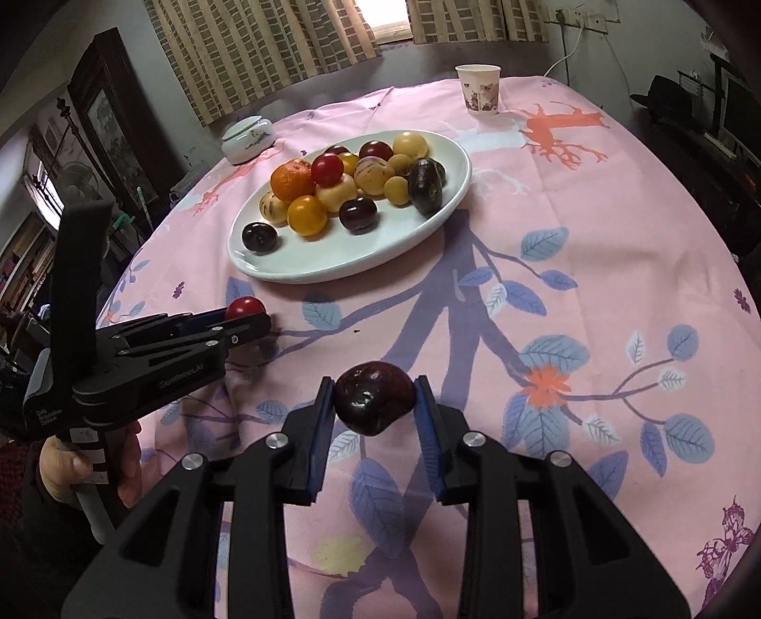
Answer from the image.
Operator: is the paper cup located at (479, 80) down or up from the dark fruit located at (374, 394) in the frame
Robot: Up
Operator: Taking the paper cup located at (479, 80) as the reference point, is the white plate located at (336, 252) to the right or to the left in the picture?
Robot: Left
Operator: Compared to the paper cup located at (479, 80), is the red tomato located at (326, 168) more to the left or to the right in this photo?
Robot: Left
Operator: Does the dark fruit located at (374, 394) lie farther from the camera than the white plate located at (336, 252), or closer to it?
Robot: Closer
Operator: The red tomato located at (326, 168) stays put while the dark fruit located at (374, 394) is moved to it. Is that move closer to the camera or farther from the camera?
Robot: Farther
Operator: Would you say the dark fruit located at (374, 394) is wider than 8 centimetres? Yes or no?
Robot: No
